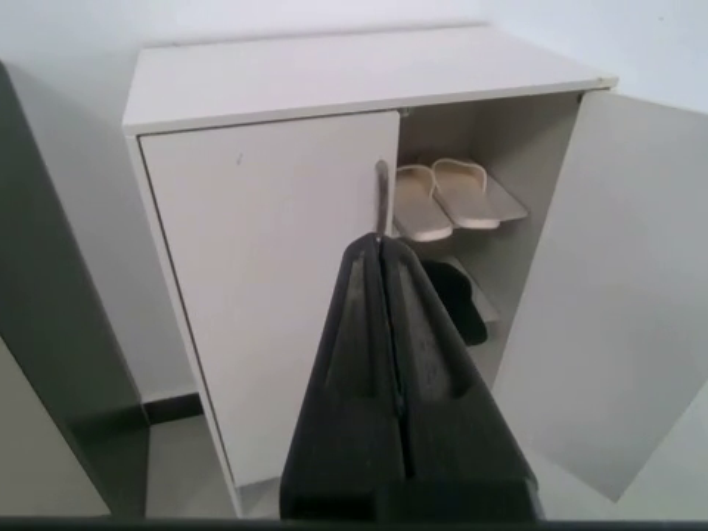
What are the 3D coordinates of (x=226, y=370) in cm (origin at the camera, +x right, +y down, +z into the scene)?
(-16.8, 14.0, 62.1)

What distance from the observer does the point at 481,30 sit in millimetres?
709

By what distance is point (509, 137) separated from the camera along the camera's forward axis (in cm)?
71.5

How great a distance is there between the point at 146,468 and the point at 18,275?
557mm

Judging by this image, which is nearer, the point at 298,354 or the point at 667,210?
the point at 667,210

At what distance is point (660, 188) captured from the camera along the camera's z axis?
20.67 inches

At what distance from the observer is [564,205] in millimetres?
630

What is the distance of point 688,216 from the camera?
514 mm

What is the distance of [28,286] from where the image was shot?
566mm

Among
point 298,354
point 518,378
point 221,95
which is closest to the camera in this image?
point 221,95

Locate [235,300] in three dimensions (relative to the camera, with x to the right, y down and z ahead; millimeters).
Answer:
(-140, 42, 558)

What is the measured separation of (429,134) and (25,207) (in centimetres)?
60.2

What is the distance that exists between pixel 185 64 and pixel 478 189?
1.434 feet

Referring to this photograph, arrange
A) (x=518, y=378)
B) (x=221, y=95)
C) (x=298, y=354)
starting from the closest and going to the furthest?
(x=221, y=95) → (x=298, y=354) → (x=518, y=378)

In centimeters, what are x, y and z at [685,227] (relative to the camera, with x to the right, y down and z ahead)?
(35.4, -4.0, 51.9)

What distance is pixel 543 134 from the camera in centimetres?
64.2

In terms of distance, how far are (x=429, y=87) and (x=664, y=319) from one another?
0.39 metres

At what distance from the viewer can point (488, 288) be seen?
832mm

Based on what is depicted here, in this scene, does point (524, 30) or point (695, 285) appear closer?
point (695, 285)

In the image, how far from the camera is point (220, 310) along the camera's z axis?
1.841 ft

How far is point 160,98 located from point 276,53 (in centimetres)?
18.7

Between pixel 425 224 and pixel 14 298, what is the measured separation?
50.4 centimetres

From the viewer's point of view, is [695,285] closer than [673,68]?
Yes
